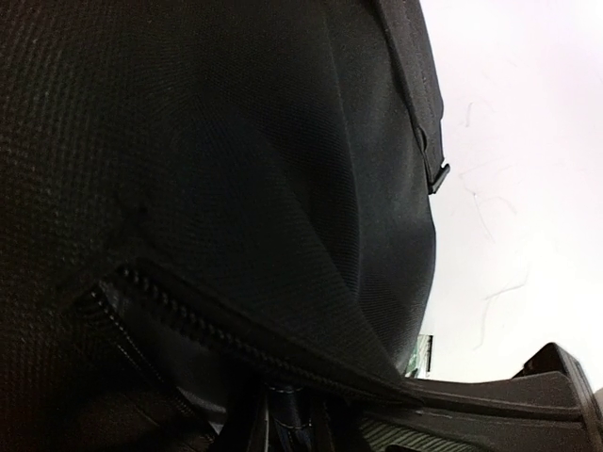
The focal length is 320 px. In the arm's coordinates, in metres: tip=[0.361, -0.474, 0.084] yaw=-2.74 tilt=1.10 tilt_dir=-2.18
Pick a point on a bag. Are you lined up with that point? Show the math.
Bag: pixel (302, 137)
Spot straight below the gripper: (294, 382)
Gap right in the image: about 0.019 m
Gap up in the image: about 0.084 m
Image right, in the arm's axes = (cos(yaw), sin(yaw)) = (cos(-2.74), sin(-2.74)) = (-0.920, -0.391)
Image up, in the arm's axes = (-sin(yaw), cos(yaw)) = (0.391, -0.920)
Move = gap right * image right + gap up * image up = 0.019 * (-0.920, -0.391) + 0.084 * (0.391, -0.920) = (0.015, -0.085) m
Target = tip + move = (0.361, -0.474) + (0.015, -0.085) = (0.376, -0.559) m
Length of the move = sqrt(0.015^2 + (-0.085)^2) = 0.086 m
Lined up (within 0.02 m)? 0.086 >= 0.02, so no
